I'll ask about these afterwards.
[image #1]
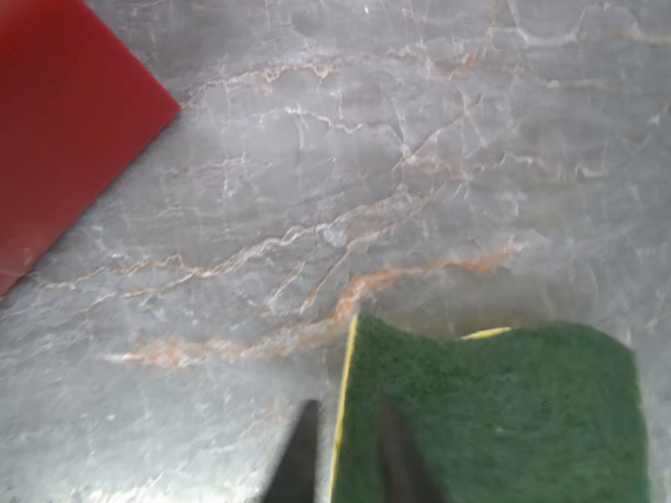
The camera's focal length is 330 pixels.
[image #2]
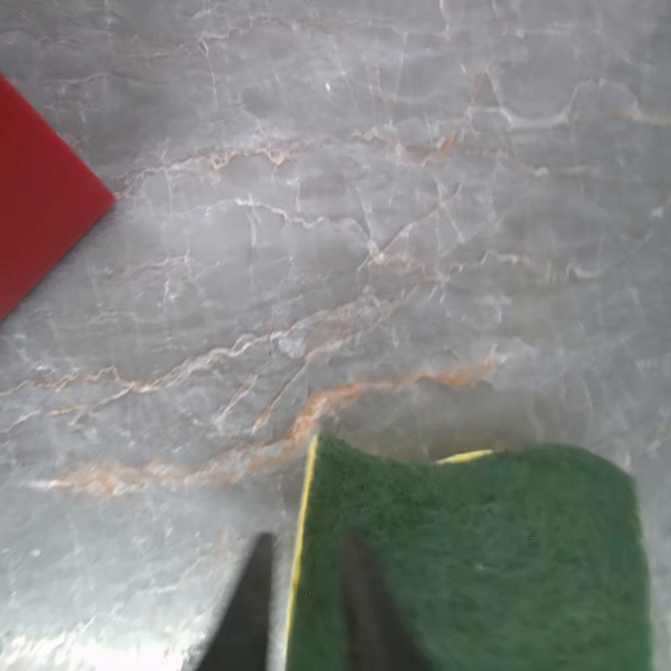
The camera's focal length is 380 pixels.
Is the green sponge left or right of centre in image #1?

right

